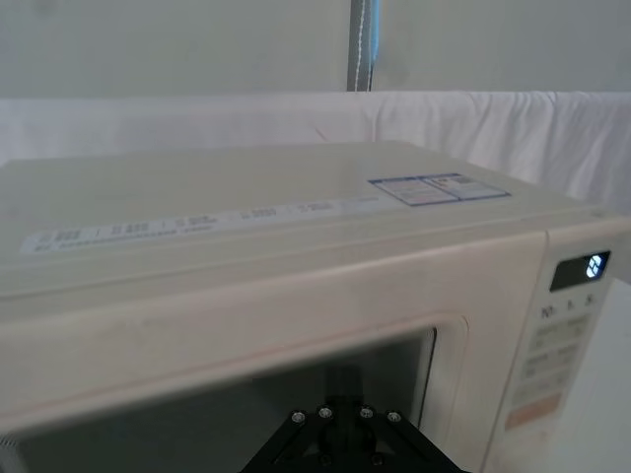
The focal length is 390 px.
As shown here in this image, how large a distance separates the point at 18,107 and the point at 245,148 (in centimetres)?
24.1

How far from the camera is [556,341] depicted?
0.930 ft

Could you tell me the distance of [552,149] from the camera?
72.4cm

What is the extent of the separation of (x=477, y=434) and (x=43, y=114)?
1.714ft

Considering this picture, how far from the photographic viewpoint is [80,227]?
22.1cm

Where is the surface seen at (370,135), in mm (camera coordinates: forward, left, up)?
(565, -75, 148)

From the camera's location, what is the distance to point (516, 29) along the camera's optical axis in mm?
870

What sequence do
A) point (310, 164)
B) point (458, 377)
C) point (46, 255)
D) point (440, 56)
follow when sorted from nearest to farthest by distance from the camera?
point (46, 255) → point (458, 377) → point (310, 164) → point (440, 56)

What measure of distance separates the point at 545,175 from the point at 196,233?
0.735m

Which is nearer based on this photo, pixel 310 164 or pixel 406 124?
pixel 310 164

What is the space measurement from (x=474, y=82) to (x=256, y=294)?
90.0cm

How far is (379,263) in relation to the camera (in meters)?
0.195

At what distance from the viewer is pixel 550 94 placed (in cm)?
68.5

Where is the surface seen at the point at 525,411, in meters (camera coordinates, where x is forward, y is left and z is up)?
(0.309, -0.166, -0.139)

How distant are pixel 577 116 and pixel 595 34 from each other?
409 millimetres

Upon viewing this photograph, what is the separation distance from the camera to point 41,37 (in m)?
0.594

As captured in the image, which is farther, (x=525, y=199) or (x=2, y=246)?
(x=525, y=199)

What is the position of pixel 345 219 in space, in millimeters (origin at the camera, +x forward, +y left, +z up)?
(242, -17, 11)

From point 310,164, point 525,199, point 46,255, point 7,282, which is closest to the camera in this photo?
point 7,282

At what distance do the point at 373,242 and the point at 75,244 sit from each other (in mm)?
155

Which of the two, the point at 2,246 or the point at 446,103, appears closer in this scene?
the point at 2,246

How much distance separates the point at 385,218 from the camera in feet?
0.805

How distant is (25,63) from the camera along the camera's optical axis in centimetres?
59.5
